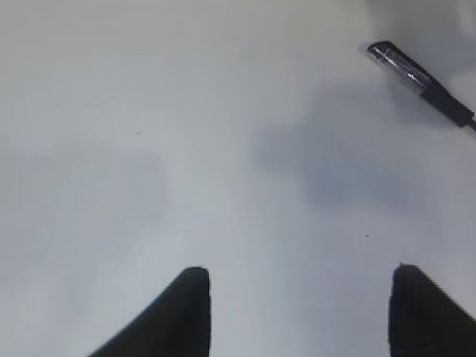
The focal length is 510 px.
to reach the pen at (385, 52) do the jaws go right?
Yes.
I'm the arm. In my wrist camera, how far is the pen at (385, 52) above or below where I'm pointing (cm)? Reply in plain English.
3.2 cm up in the wrist view.
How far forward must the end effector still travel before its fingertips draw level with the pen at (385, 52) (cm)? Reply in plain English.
The pen at (385, 52) is 18.4 cm ahead.
